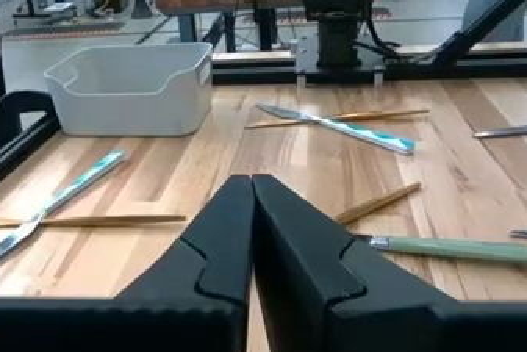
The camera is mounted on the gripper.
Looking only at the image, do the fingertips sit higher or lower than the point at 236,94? Lower.
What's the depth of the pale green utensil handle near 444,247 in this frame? 35.8 centimetres.
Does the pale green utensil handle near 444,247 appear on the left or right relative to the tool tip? Right.
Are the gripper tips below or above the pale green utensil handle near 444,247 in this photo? Above.
